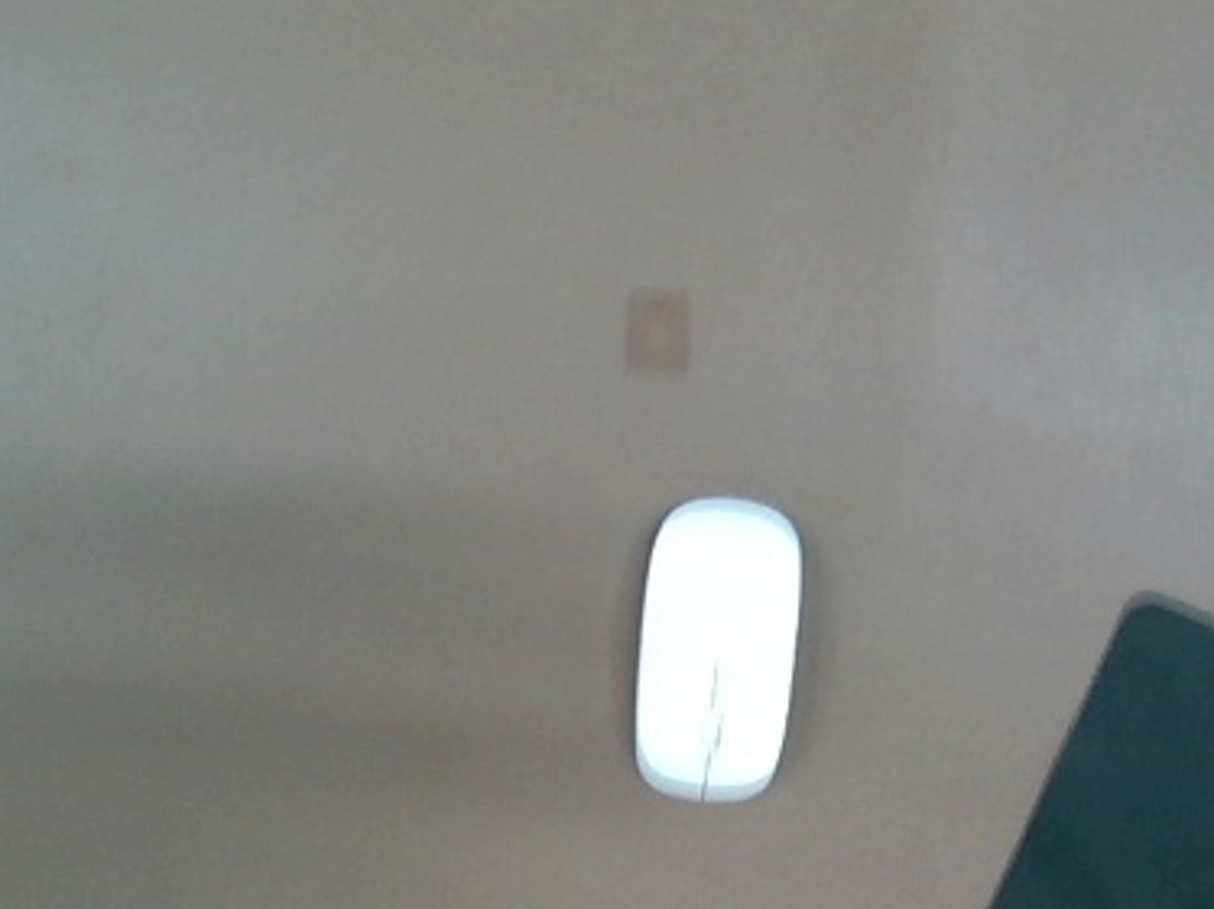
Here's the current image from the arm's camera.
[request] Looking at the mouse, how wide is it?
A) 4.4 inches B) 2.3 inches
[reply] B
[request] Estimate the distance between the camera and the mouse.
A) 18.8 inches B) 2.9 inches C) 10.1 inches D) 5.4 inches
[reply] A
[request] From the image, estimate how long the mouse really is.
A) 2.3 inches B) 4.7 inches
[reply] B
